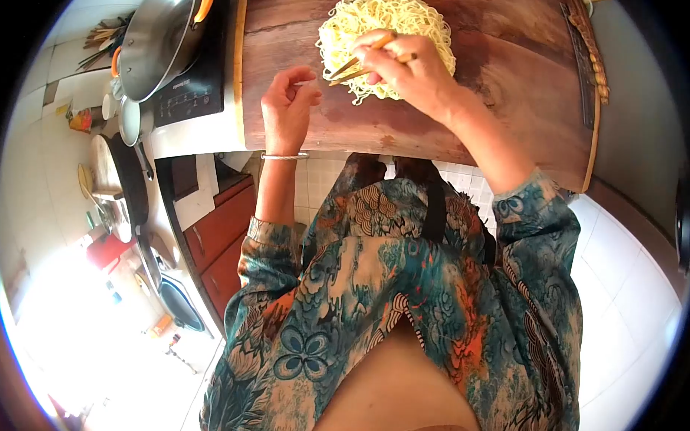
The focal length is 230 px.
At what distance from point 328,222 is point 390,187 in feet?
0.381

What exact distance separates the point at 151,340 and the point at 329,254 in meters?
1.487

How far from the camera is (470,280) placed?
7.64 inches

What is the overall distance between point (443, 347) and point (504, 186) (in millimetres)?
170

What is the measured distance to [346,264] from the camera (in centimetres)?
24.1

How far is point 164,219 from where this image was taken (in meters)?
0.667

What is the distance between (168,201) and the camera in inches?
26.85

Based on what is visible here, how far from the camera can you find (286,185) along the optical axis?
287 millimetres

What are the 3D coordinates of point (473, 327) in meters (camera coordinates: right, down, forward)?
(0.107, 0.093, 0.151)

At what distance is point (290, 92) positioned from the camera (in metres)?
0.274

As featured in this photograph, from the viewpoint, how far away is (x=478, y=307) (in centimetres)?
16.7

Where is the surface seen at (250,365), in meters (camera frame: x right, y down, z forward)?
(-0.082, 0.129, 0.153)

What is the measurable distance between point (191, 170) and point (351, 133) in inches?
30.49

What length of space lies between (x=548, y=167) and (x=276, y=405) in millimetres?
561

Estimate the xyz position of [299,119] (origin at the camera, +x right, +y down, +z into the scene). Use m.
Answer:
(-0.054, -0.115, 0.251)

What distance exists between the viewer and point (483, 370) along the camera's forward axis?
0.118m

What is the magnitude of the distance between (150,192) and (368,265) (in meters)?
0.862

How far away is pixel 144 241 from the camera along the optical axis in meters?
0.703
